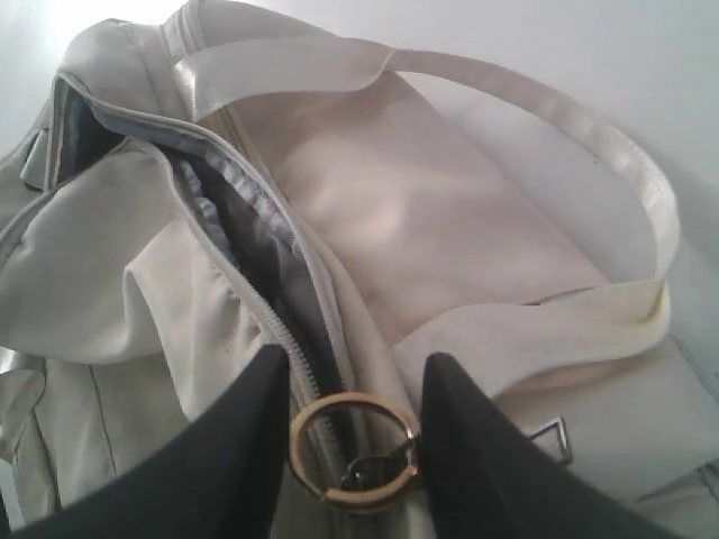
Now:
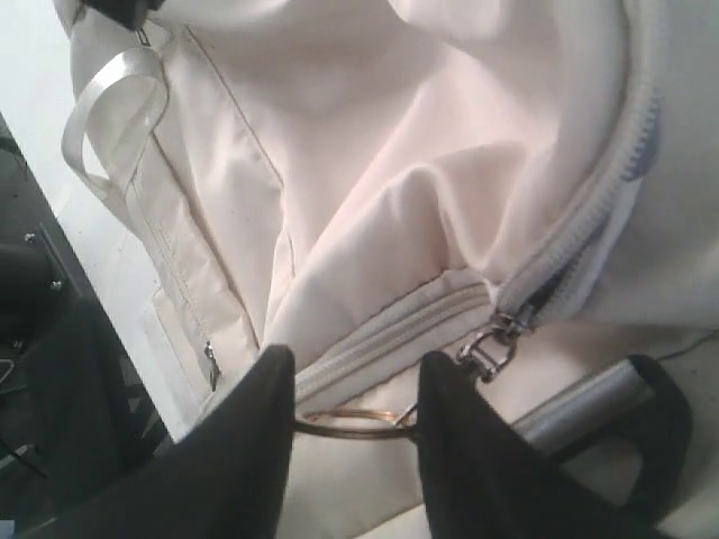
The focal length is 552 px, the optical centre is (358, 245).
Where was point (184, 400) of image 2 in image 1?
out of view
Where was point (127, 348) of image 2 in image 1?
out of view
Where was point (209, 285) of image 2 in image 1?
out of view
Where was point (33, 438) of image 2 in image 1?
out of view
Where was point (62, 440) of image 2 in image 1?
out of view
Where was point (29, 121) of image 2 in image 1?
out of view
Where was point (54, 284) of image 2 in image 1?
out of view
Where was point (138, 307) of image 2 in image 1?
out of view
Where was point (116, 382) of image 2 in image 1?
out of view
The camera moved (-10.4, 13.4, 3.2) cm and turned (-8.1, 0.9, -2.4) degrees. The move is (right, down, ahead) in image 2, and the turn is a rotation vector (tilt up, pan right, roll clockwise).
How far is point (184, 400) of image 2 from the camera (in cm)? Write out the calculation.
In image 1: out of view, so can't triangulate
Depth by eye ≈ 42.0 cm
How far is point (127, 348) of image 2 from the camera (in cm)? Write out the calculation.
In image 1: out of view, so can't triangulate
Depth by eye ≈ 46.7 cm
